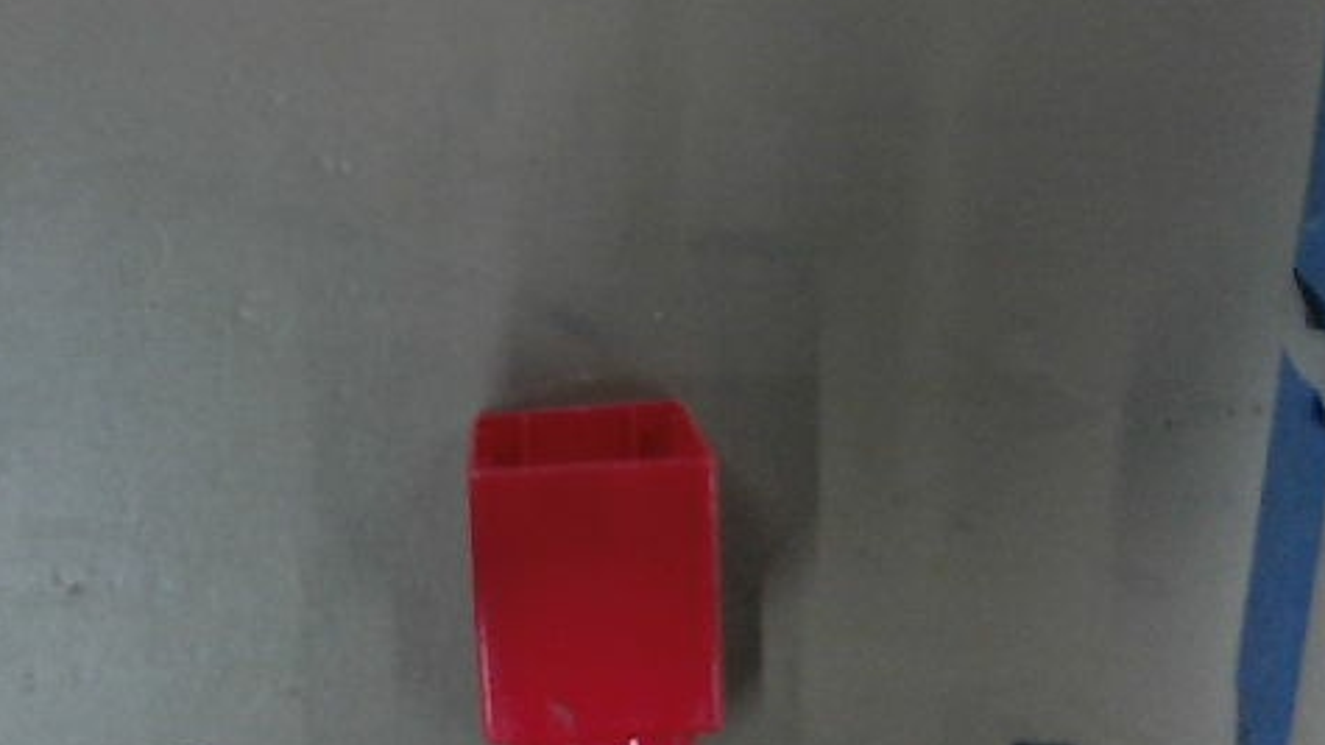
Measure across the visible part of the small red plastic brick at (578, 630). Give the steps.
Physical size ~ 3.0 cm
Edges: (479, 635), (719, 623)
Apparent size = sqrt((719 - 479)**2 + (635 - 623)**2) = 240 px
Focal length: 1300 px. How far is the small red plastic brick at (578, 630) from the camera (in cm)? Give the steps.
Distance from the camera = focal length * physical size / apparent size = 1300 * 3.0 / 240 = 16.2 cm
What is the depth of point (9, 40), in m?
0.184
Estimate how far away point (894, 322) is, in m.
0.190
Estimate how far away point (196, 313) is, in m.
0.190
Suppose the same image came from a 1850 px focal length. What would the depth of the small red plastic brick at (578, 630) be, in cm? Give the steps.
Distance from the camera = focal length * physical size / apparent size = 1850 * 3.0 / 240 = 23.1 cm
